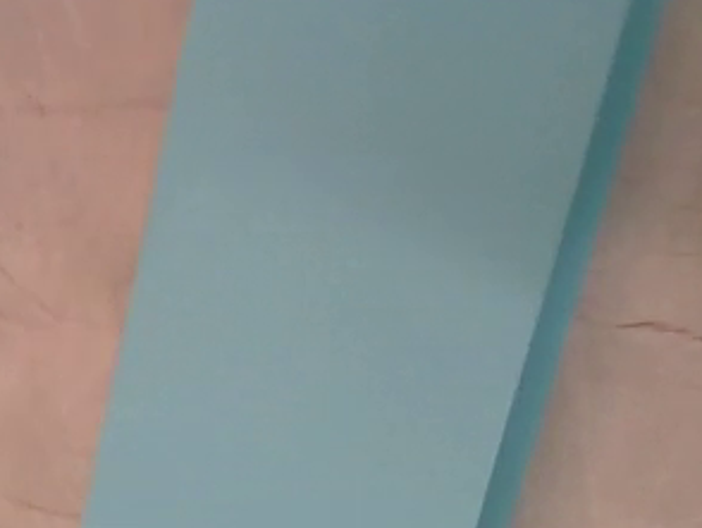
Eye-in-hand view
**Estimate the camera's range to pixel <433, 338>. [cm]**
19 cm

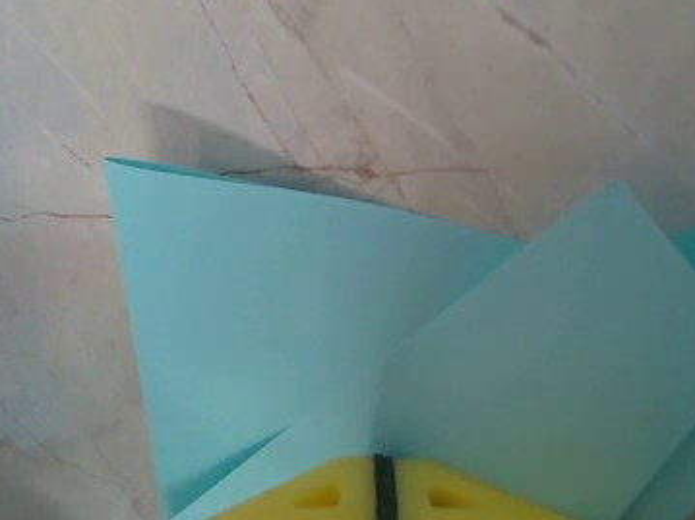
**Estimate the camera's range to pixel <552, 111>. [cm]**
6 cm

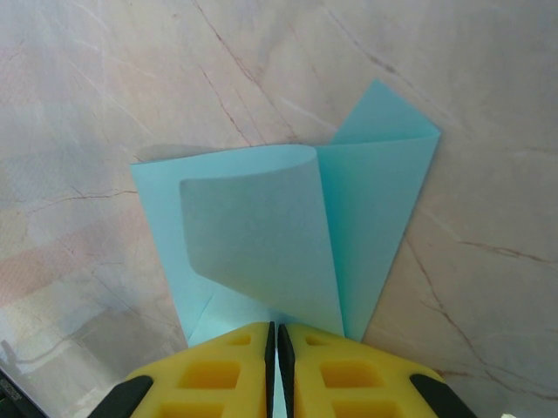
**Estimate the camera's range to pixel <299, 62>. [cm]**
6 cm

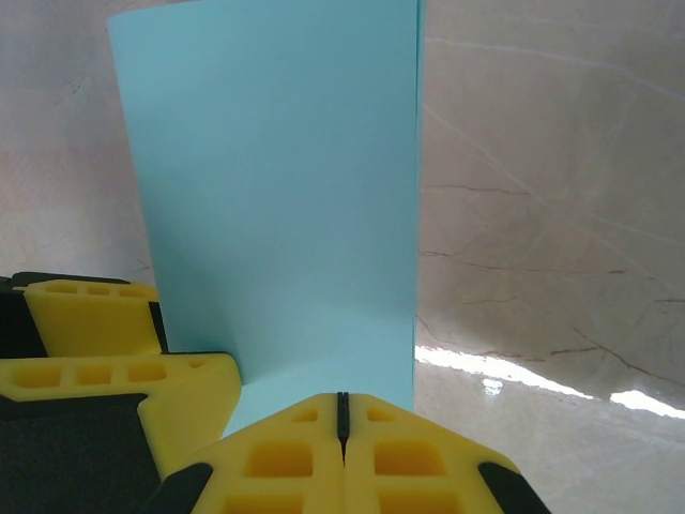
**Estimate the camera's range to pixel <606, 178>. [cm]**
8 cm

